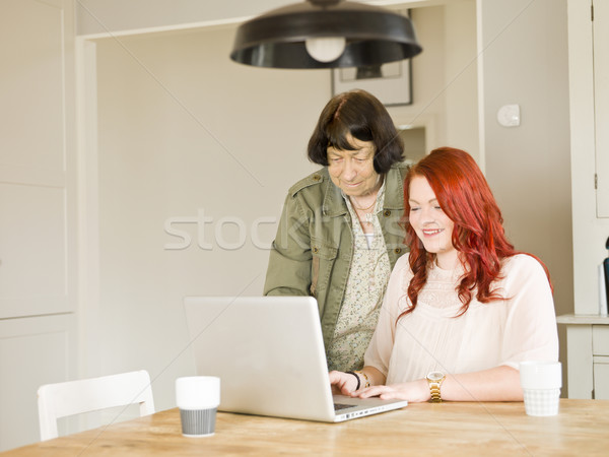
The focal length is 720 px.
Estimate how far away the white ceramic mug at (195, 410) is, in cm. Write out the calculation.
Edge pixels: (197, 376), (197, 436)
True size ≈ 10.4 cm
Size in pixels = 436 - 376 = 60 px
Distance from the camera = focal length × true size / size in pixels = 720 × 10.4 / 60 = 124.8 cm
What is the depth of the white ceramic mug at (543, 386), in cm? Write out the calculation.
Edge pixels: (540, 361), (540, 416)
True size ≈ 10.1 cm
Size in pixels = 416 - 361 = 55 px
Distance from the camera = focal length × true size / size in pixels = 720 × 10.1 / 55 = 132.2 cm
